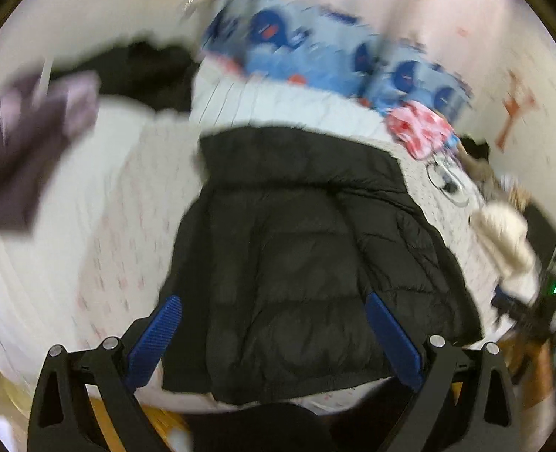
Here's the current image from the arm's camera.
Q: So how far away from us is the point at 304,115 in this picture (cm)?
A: 79.8cm
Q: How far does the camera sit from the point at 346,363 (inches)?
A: 8.5in
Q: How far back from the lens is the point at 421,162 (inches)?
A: 33.4in
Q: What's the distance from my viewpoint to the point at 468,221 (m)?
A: 0.613m
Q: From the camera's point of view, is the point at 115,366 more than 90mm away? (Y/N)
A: N
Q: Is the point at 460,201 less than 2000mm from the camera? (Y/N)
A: Y
